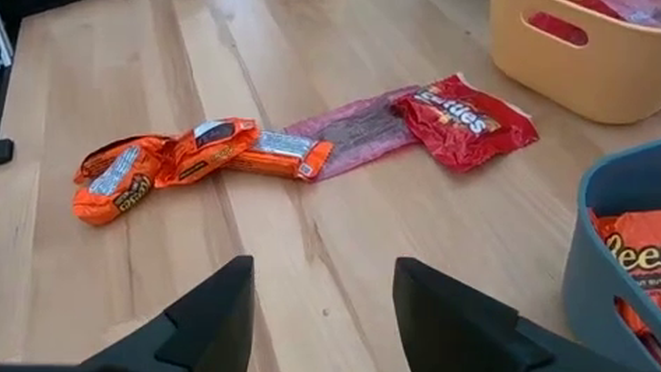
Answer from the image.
Q1. Would moving the gripper right in the camera's view bring it closer to the red packet @ (x=461, y=116)?
A1. yes

Q2. To reach the pale mauve packet @ (x=348, y=134) starting at the red packet @ (x=461, y=116), which would be the wrong way to move in the image, left or right?
A2. right

